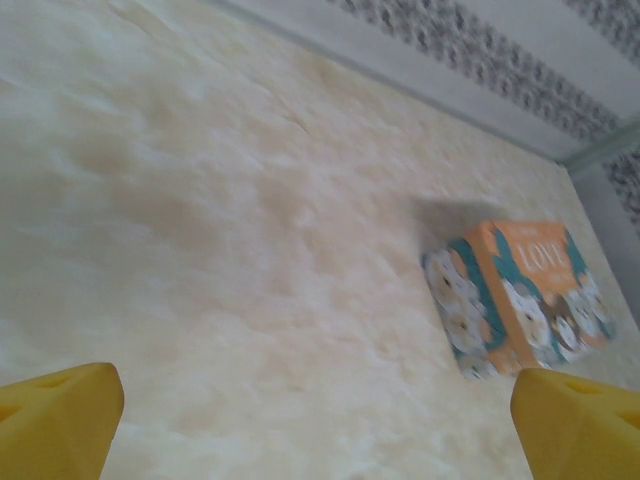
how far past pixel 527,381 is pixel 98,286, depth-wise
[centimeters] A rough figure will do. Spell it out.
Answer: Fourteen centimetres.
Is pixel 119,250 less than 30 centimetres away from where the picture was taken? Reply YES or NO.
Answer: YES.
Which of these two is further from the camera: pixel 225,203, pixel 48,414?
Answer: Pixel 225,203.
